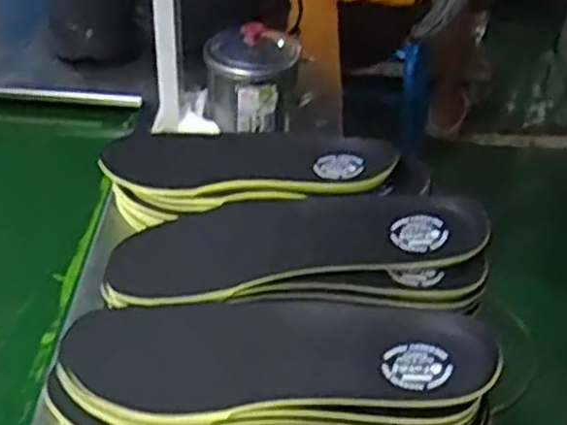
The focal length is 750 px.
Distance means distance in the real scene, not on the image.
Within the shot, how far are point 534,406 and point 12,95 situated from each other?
106.0cm

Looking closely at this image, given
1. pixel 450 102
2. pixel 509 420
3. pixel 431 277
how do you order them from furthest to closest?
1. pixel 450 102
2. pixel 509 420
3. pixel 431 277

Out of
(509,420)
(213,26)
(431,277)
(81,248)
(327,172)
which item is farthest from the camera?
(509,420)

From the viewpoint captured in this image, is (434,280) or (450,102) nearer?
(434,280)

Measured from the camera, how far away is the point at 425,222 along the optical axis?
57.3 cm

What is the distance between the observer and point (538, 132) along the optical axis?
2.08 meters

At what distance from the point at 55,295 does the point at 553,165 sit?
1624 millimetres

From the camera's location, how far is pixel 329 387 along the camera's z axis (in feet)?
1.58

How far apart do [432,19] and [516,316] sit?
596 mm

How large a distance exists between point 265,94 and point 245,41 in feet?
0.19

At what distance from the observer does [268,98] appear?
29.54 inches

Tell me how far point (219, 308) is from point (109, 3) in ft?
1.66

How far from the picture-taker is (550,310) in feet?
4.81

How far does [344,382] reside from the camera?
48.0cm

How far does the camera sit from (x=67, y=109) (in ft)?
2.86

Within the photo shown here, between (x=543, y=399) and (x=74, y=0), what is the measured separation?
1064 mm

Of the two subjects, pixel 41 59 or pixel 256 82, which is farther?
pixel 41 59

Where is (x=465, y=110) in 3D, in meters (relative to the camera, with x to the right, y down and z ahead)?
(0.492, -0.277, 2.052)

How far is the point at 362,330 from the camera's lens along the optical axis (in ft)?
1.64

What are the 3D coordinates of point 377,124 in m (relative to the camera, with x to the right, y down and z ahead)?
(0.206, -0.193, 1.661)

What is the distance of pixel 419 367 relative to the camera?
0.47 metres

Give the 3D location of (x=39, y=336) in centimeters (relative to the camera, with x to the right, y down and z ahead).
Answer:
(-20.8, 10.5, 63.6)
